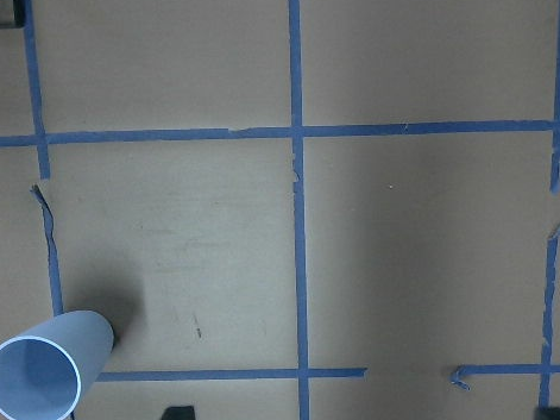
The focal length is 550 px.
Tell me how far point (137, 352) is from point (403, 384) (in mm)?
270

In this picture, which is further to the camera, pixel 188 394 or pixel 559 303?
pixel 188 394

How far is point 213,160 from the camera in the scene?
52.6cm

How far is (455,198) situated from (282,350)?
22.7cm

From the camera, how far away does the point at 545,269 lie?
1.690 ft

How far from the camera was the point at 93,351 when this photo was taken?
0.499 m

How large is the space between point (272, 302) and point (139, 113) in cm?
22.0

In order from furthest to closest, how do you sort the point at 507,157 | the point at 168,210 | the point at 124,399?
the point at 124,399 → the point at 168,210 → the point at 507,157

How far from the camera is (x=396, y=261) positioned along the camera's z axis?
1.727 feet

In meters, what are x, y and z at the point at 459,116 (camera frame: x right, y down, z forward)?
(0.166, -0.087, 0.500)

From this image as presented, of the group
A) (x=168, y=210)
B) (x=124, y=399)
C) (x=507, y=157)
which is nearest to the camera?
(x=507, y=157)

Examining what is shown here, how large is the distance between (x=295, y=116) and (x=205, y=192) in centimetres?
11.2

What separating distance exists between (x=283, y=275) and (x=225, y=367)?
11.3 cm

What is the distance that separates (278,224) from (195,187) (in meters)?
0.087

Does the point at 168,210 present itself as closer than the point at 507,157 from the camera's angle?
No

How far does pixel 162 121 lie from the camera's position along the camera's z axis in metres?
0.525

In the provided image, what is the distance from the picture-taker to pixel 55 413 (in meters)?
0.478

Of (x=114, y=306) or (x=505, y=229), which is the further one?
(x=114, y=306)

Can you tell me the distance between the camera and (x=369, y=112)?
507 millimetres

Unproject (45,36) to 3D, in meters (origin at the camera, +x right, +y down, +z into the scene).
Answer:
(-0.213, -0.159, 0.521)

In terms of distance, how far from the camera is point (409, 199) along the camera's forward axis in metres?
0.516

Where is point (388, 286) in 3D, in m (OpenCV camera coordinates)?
(0.106, 0.074, 0.531)

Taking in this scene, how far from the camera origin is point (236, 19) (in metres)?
0.504
